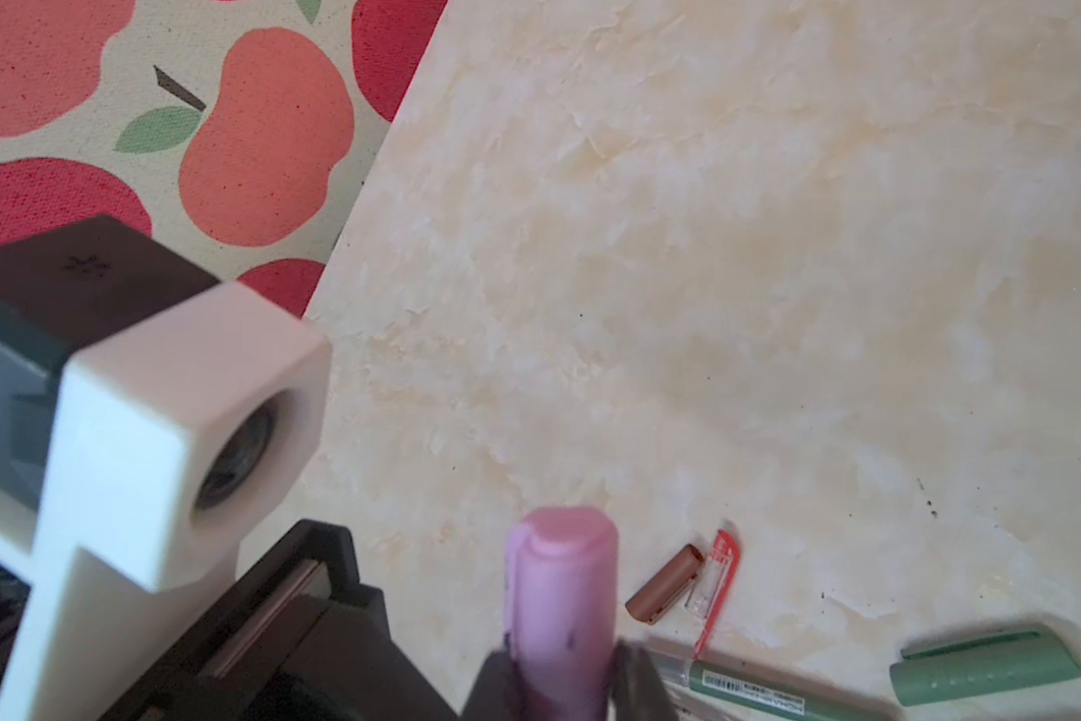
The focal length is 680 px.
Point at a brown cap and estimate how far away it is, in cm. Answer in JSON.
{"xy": [665, 581], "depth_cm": 31.3}
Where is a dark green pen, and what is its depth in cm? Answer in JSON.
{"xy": [790, 700], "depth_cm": 26.6}
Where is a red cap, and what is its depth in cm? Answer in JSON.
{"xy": [723, 569], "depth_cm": 30.5}
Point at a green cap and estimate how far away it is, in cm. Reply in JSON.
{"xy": [987, 666], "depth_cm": 23.1}
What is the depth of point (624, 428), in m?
0.364
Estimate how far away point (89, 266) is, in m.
0.101
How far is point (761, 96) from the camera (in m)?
0.375
